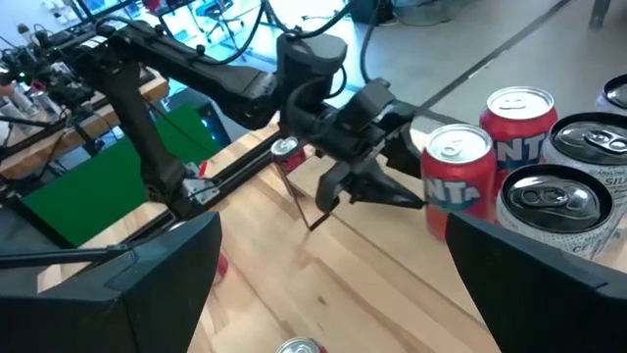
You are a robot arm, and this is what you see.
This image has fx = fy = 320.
how much to nudge the hand left or right for the red soda can near <458, 163>
(A) left by 113 mm (B) right by 113 mm
B
How far must the jaws travel forward to reach the level of the red soda can near <458, 163>?
(A) 341 mm (B) 160 mm
B
